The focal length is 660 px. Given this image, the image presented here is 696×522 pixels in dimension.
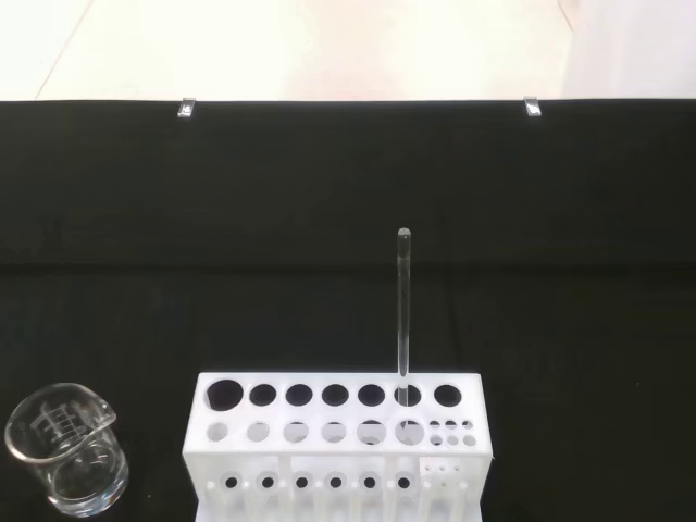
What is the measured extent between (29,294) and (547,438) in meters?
0.546

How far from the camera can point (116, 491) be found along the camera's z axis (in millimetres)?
552

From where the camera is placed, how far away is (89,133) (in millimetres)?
928

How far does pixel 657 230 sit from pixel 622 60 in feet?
1.676

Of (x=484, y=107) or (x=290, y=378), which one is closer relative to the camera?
(x=290, y=378)

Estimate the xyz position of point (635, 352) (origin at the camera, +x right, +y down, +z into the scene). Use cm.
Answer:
(27.9, 9.0, 65.8)

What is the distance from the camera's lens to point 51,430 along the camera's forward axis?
52.8 centimetres

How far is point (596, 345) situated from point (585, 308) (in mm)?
48

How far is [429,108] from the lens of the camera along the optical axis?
96.6cm

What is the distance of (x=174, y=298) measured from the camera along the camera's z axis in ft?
2.334

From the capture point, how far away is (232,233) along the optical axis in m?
0.782

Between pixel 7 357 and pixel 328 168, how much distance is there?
43.2 cm

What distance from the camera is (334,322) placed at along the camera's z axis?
2.248ft

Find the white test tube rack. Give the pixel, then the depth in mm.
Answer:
[338,439], 503 mm

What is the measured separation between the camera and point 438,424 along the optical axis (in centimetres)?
50.4

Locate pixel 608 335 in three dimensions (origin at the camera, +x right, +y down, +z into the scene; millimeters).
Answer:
(259, 74, 673)

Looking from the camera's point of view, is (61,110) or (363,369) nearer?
(363,369)

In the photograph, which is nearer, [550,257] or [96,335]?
[96,335]
